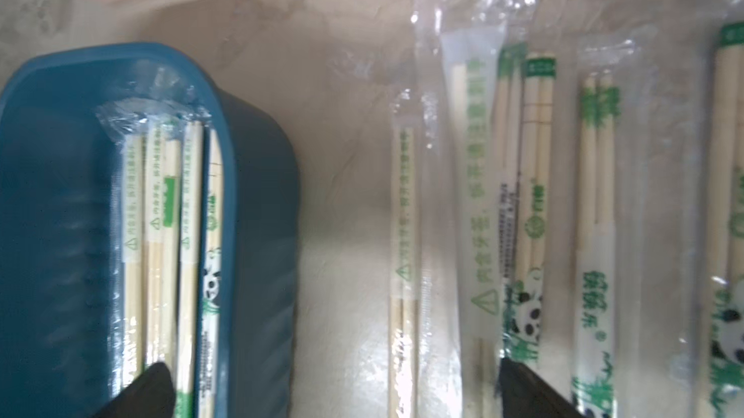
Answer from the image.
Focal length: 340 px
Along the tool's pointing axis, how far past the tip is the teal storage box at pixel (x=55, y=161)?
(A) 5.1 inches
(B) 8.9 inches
(A)
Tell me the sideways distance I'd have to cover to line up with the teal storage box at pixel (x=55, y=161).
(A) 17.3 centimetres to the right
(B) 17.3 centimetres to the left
(B)
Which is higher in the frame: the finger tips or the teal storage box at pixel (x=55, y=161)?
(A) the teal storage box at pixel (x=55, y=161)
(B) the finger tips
(A)
